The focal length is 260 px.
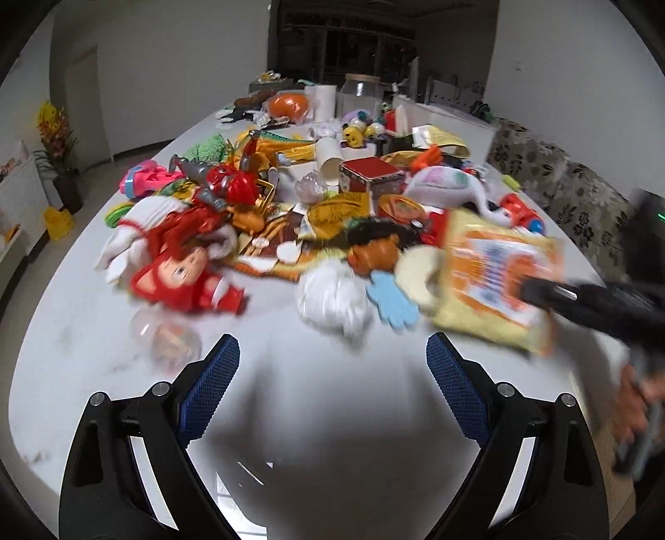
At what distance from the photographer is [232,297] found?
16.2 cm

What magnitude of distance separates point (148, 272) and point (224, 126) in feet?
1.881

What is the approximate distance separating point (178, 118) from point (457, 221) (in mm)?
3424

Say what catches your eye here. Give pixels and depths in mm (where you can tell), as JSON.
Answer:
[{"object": "paper cup", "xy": [330, 155], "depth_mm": 297}, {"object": "red doll", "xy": [186, 278], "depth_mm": 139}, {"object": "white plush", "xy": [445, 185], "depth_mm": 247}, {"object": "red tin", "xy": [371, 174], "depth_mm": 234}, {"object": "clear plastic ball", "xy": [166, 337]}, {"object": "crumpled white tissue", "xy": [333, 297], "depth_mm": 153}]

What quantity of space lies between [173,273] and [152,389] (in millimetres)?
92

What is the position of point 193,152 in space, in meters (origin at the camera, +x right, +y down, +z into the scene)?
(-0.195, -0.161, 0.288)

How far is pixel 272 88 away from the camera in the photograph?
737mm

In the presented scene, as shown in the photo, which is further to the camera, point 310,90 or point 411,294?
point 310,90

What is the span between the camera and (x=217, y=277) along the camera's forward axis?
6.39 inches

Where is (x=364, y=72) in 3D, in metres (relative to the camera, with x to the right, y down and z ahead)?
(0.669, -4.341, 4.365)

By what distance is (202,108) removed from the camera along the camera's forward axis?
7.529ft

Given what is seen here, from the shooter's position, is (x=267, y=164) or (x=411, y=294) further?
(x=267, y=164)

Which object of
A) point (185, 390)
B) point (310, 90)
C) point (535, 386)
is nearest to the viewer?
point (185, 390)

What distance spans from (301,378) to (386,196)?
18.6cm

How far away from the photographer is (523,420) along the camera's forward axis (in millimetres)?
49

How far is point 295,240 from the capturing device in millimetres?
208

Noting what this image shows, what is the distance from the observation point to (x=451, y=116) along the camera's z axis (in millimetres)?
364

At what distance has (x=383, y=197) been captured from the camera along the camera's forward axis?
0.798 feet
